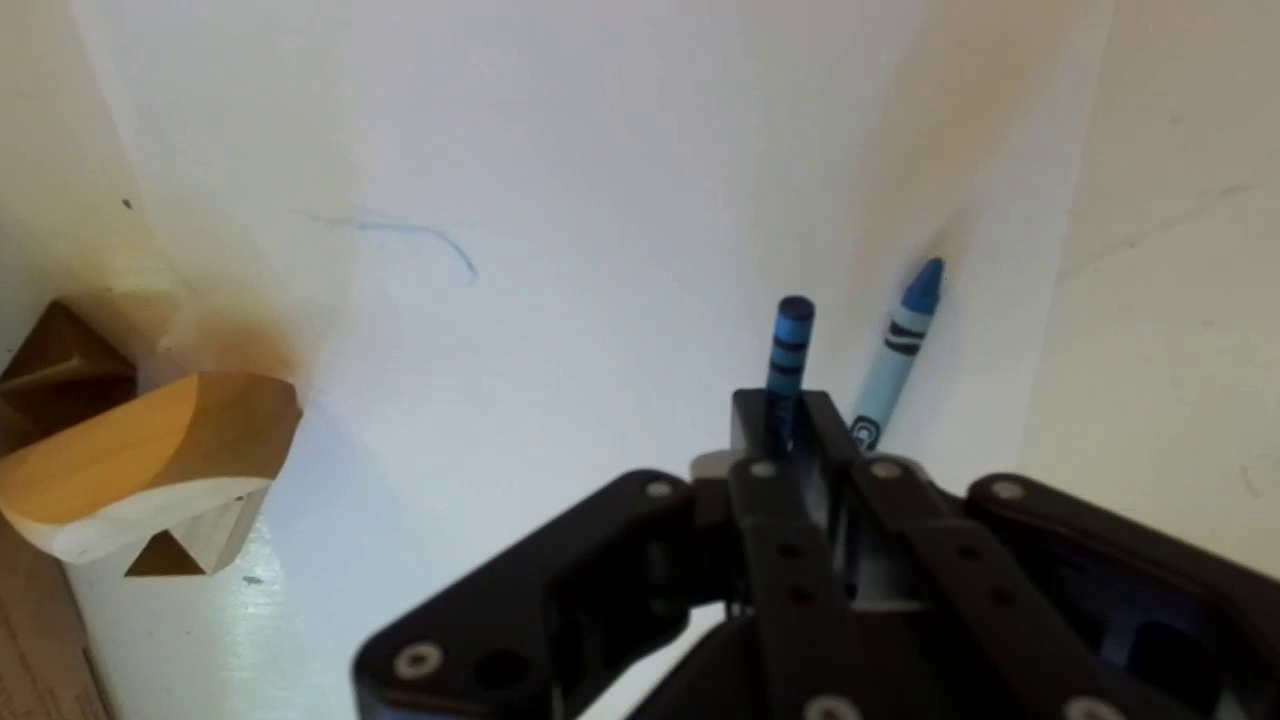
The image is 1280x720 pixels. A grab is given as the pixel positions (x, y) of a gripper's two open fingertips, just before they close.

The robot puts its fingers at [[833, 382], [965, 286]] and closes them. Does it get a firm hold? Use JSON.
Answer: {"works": false, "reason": "slips"}

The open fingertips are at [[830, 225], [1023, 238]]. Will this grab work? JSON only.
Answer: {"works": false, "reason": "slips"}

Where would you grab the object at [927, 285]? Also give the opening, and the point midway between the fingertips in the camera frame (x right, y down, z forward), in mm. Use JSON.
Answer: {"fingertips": [[820, 322], [972, 349]], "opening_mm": 39, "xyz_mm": [62, -6, 182]}

